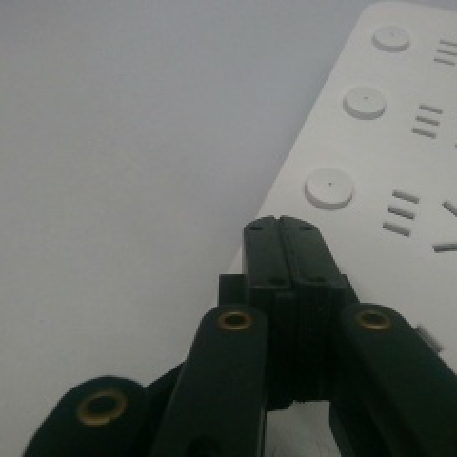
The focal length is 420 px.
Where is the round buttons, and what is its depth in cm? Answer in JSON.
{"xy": [328, 187], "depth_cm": 13.0}
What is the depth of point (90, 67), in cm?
21.0
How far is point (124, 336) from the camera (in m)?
0.135
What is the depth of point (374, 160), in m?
0.138
